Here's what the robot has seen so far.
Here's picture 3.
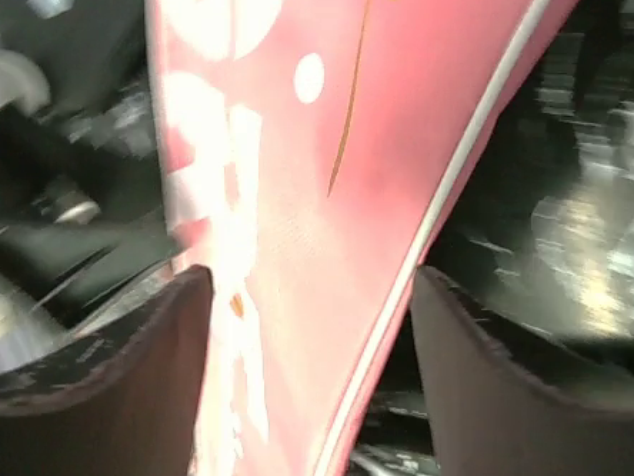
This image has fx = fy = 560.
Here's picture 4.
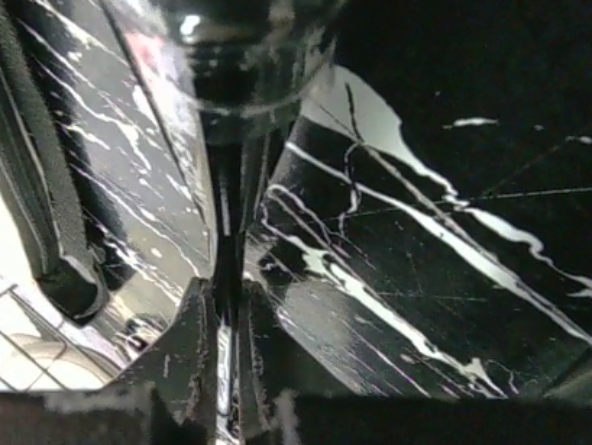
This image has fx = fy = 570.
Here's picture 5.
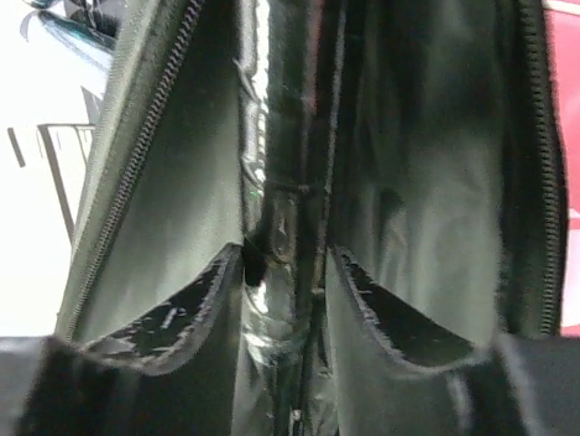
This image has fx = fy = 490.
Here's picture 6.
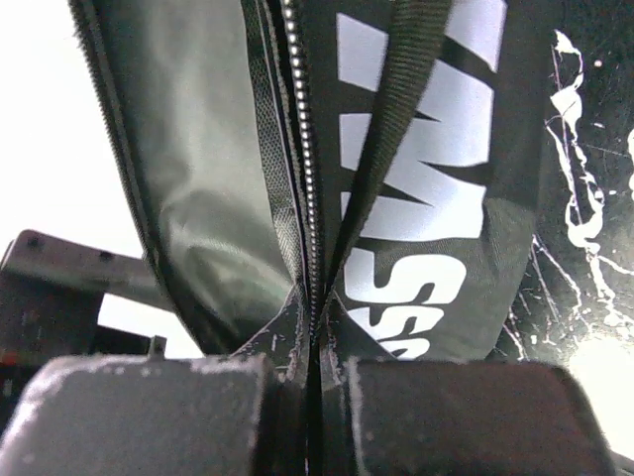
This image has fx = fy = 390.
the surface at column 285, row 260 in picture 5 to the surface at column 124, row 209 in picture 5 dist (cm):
5
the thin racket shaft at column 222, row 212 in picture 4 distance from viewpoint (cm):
9
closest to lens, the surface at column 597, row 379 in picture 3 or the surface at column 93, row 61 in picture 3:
surface at column 597, row 379 in picture 3
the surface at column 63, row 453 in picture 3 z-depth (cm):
6
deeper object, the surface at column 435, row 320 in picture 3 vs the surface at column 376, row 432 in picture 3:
surface at column 376, row 432 in picture 3
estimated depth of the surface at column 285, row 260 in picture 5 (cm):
13
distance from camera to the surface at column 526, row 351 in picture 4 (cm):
10
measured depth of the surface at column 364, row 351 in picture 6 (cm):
8
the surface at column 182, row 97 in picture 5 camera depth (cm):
12
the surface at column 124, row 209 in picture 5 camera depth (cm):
13
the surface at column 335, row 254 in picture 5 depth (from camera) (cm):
13
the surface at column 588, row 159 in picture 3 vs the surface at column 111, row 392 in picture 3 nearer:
surface at column 111, row 392 in picture 3
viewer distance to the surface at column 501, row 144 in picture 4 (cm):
7
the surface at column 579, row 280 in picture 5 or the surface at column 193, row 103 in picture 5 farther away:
surface at column 579, row 280 in picture 5
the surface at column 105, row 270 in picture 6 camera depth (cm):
20
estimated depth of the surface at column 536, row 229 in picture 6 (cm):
25
